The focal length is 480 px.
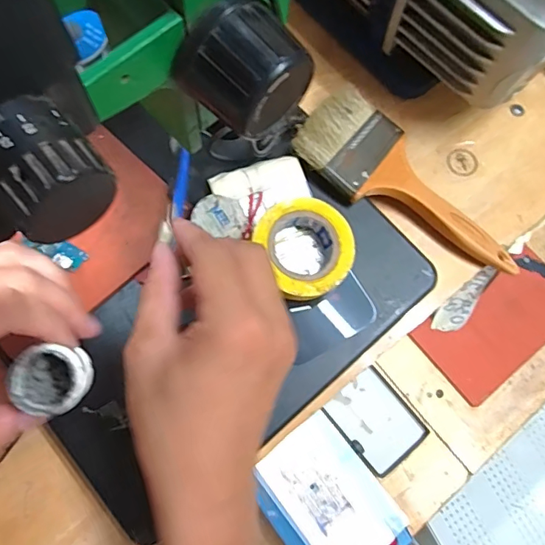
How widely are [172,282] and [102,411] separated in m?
0.104

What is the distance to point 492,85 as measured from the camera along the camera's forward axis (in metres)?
0.322

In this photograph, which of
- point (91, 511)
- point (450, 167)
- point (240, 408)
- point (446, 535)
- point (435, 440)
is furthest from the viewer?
point (446, 535)

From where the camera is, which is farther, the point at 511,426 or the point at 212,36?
the point at 511,426

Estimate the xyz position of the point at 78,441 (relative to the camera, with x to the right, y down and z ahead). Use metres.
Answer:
(-0.118, 0.103, 0.285)

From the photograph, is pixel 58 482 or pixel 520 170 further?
pixel 520 170

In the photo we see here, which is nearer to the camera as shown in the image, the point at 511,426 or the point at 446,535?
the point at 511,426

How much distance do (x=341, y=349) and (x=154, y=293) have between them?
0.132m

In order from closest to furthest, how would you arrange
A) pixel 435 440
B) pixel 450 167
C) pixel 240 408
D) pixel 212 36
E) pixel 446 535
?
pixel 212 36 < pixel 240 408 < pixel 450 167 < pixel 435 440 < pixel 446 535

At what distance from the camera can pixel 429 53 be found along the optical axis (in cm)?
34.1

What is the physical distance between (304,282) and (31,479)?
0.693 feet

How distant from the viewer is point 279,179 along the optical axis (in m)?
0.329

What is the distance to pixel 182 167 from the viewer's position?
1.025 feet

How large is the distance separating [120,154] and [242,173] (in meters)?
0.092

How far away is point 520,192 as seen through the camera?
37.3 cm

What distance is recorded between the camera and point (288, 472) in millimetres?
550

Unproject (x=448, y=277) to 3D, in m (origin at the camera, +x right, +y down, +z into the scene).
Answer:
(0.127, 0.003, 0.352)

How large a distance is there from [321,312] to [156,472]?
15.0cm

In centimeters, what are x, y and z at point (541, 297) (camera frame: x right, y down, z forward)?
(40.9, 3.8, 74.6)

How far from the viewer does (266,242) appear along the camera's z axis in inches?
11.67

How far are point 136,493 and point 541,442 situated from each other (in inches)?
36.71

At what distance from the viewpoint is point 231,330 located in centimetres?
21.1

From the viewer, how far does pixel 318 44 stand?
1.310 feet
